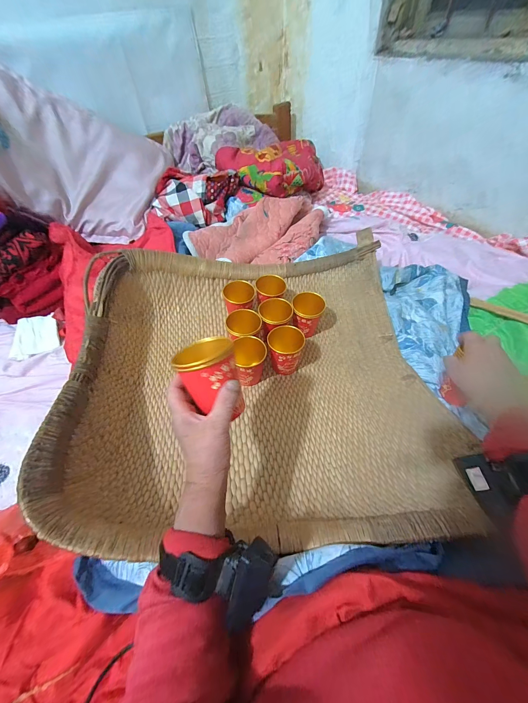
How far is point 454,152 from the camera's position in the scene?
3.094 feet

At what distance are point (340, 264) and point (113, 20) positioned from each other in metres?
1.128

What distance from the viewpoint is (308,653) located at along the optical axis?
24.3 cm

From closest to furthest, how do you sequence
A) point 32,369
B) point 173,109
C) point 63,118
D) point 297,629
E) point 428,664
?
point 428,664 → point 297,629 → point 32,369 → point 63,118 → point 173,109

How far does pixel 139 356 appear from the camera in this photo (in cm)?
55.0

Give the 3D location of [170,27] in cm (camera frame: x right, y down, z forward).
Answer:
(-34.5, -119.9, 97.8)

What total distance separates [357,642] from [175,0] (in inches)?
67.80

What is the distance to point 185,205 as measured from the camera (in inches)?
35.66

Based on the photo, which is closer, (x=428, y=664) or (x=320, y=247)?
(x=428, y=664)

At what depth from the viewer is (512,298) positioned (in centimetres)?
72.3

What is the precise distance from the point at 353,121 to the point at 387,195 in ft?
1.142

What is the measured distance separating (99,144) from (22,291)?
0.575m

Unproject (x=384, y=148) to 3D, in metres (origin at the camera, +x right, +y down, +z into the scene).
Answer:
(0.498, -0.843, 1.098)

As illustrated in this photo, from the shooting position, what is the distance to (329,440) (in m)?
0.472

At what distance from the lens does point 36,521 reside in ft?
0.857

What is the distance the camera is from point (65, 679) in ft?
1.131

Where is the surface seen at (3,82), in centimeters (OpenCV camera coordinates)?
(-75.7, -78.3, 76.9)

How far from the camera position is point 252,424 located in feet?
1.614

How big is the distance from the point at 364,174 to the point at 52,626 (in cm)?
164.4

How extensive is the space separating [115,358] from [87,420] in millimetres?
134

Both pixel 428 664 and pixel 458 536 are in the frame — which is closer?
pixel 428 664

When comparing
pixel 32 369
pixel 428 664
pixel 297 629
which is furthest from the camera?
pixel 32 369

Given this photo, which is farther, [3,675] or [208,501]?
[3,675]
